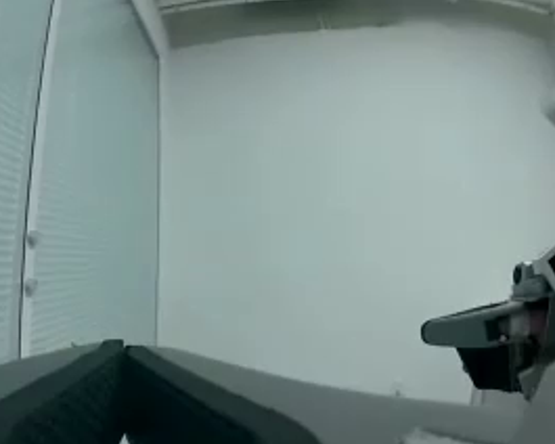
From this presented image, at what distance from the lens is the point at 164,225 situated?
1.732 metres

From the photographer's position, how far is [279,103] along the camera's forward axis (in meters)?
2.021

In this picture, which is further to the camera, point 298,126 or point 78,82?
point 298,126

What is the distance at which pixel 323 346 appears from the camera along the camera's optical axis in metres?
1.833

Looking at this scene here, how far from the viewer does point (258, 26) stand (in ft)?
7.035

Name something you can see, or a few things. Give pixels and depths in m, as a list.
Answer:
- white wall (334, 185): 1.970 m

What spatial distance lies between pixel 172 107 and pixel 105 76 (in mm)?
988

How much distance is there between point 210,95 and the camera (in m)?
1.966

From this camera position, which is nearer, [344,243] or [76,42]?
[76,42]

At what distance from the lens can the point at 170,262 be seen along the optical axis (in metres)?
1.708

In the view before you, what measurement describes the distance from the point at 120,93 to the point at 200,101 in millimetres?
911

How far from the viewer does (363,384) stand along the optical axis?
1.857 meters

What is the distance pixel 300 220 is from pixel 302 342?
66.7cm

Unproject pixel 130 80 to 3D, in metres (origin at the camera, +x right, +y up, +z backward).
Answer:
(-0.600, 0.636, -1.208)

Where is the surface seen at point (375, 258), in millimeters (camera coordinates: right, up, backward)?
(560, -205, -1945)

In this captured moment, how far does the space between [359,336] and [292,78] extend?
1.601 m

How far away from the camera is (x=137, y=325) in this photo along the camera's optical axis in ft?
4.123

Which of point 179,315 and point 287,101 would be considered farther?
point 287,101
